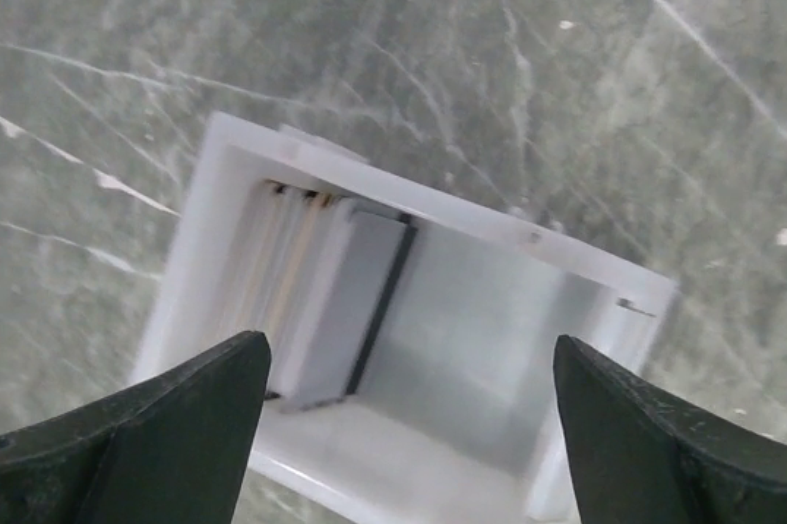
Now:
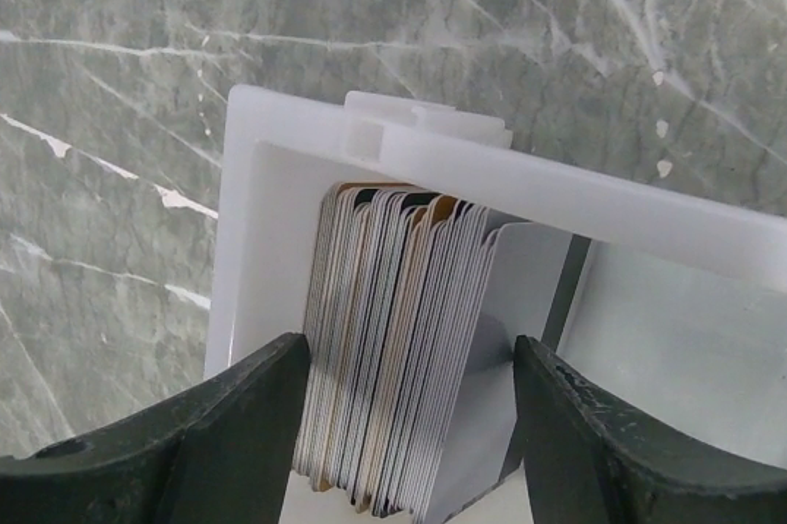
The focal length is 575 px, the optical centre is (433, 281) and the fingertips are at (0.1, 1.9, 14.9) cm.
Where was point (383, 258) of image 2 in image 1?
[287, 225]
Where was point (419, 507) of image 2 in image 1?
[287, 393]
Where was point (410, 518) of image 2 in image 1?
[281, 402]
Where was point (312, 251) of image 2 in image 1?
[239, 220]
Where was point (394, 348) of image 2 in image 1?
[287, 282]
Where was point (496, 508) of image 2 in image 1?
[342, 413]
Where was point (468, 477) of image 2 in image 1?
[322, 385]
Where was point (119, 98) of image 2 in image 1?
[78, 101]
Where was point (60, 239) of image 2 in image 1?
out of view
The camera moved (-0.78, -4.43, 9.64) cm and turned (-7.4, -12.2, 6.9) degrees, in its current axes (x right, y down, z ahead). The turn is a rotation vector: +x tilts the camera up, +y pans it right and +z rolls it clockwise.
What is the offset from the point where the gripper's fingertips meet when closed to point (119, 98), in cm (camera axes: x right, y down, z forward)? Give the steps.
In image 1: (78, 101)
Lens distortion: small
Without the rotation = (78, 101) rotated by (7.4, 12.2, -6.9) degrees = (197, 75)
Disparity in x = 197 − 119 = 78 px
Pixels from centre = 197 − 433 = -236 px
Depth = (focal length × move right − pixels from centre × move ahead) / disparity = (575 × (-0.78) − (-236) × 9.64) / 78 = (-448.5 − (-2275.04)) / 78 = 1826.54 / 78 = 23.4 cm
Right of the camera ≈ -12.9 cm
Down from the camera ≈ -7.6 cm
Offset = (right, down, depth) − fingertips = (-12.9, -7.6, 23.4) − (0.1, 1.9, 14.9) = (-13.0, -9.5, 8.5) cm
Is that point where the fingertips would close? no
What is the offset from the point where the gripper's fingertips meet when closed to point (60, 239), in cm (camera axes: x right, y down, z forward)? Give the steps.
In image 1: out of view, so can't triangulate
Estimated depth ≈ 27.6 cm
Right of the camera ≈ -18.1 cm
Down from the camera ≈ -2.1 cm
Offset = (right, down, depth) − fingertips = (-18.1, -2.1, 27.6) − (0.1, 1.9, 14.9) = (-18.2, -4.0, 12.7) cm
Is that point where the fingertips would close? no
